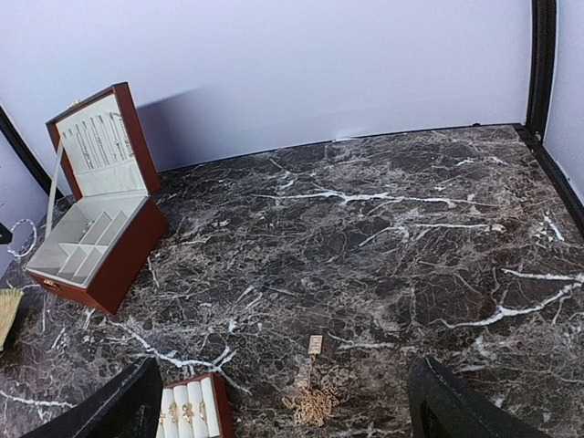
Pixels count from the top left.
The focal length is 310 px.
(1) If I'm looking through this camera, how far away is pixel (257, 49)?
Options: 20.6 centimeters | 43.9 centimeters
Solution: 43.9 centimeters
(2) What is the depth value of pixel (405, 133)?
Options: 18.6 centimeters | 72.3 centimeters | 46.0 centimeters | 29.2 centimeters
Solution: 46.0 centimeters
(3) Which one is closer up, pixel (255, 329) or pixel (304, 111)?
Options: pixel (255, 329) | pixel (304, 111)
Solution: pixel (255, 329)
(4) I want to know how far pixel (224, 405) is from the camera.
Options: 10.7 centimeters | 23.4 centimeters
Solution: 23.4 centimeters
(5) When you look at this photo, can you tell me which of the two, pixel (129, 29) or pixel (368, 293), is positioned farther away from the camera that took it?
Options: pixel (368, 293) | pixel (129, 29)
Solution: pixel (129, 29)
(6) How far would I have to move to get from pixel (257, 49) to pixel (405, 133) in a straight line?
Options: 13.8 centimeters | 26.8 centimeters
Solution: 26.8 centimeters
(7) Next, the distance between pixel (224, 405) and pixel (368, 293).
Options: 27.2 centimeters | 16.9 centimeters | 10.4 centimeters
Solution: 16.9 centimeters
